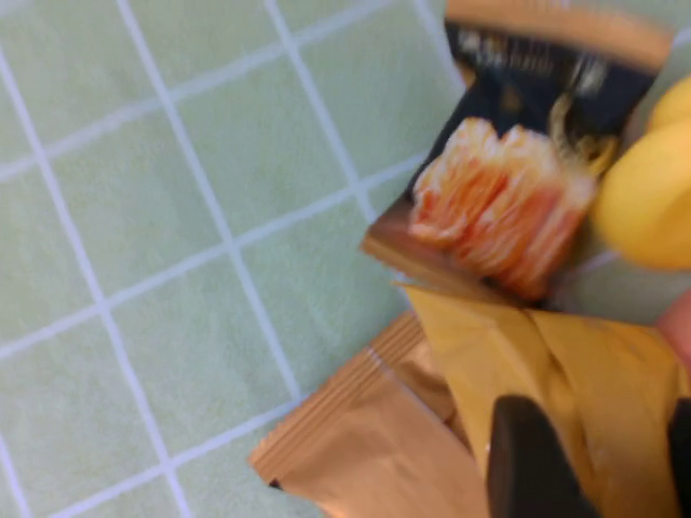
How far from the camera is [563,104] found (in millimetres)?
167

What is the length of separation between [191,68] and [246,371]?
0.303ft

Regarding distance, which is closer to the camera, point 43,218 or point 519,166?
point 519,166

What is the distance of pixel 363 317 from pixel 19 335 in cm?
9.7

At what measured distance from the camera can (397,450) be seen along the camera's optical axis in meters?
0.165

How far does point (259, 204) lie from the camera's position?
0.192 meters

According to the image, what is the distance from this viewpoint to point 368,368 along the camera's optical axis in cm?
17.2

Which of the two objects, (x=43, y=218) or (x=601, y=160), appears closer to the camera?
(x=601, y=160)

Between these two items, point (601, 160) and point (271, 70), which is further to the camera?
point (271, 70)

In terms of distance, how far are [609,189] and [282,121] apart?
0.306 ft

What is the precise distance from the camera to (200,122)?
7.69 inches

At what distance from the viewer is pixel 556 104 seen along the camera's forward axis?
167 mm

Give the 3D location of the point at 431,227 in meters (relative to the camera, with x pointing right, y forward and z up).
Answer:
(0.023, 0.172, 0.012)

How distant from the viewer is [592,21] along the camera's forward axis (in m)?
0.167

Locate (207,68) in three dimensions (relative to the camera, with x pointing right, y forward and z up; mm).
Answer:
(-41, 198, 62)

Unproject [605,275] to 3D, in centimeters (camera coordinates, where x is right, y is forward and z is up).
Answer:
(7.5, 18.8, 0.0)

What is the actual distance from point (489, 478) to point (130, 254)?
12.1cm

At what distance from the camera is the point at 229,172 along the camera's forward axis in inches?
7.60

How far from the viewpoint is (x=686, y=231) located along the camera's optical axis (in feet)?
0.546

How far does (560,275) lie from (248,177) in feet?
0.312

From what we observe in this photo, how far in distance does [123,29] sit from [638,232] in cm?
15.8
